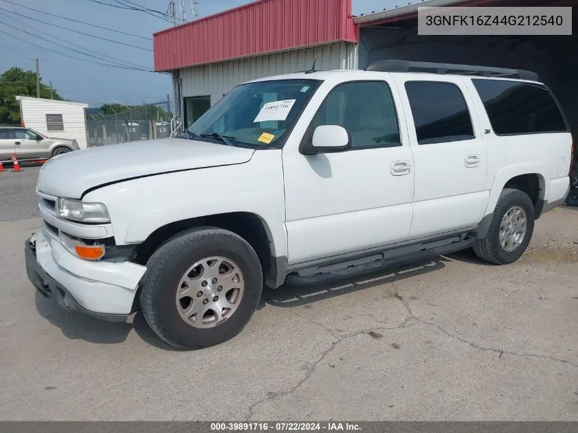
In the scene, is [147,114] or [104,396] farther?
[147,114]

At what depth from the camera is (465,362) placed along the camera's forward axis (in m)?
3.46

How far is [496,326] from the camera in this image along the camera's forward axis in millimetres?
4051

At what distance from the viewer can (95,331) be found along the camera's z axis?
3.88 m

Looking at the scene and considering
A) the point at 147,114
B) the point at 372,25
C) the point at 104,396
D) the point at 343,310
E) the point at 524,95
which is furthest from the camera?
the point at 147,114

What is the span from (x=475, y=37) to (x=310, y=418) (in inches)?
420

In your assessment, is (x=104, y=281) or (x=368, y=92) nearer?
(x=104, y=281)

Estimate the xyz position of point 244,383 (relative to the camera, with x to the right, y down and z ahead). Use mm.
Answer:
(-287, 1077, 3184)

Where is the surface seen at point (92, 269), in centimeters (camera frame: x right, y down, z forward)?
(-124, 33, 312)

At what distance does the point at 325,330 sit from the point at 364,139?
161 centimetres

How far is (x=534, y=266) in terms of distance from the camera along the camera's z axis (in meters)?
5.69

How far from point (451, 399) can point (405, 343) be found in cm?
73

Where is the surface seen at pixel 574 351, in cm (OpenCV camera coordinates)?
(212, 100, 366)

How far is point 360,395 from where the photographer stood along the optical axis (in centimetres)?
307

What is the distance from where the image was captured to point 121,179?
10.2ft

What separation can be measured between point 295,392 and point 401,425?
67 centimetres

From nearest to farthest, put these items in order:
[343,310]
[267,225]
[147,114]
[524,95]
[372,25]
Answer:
[267,225]
[343,310]
[524,95]
[372,25]
[147,114]

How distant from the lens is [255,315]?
423 centimetres

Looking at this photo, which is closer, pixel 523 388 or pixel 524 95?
pixel 523 388

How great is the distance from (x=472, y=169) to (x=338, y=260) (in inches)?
69.1

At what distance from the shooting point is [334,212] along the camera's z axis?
3.93 meters

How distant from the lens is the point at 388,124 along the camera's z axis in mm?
4309

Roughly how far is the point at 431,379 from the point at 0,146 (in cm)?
1911
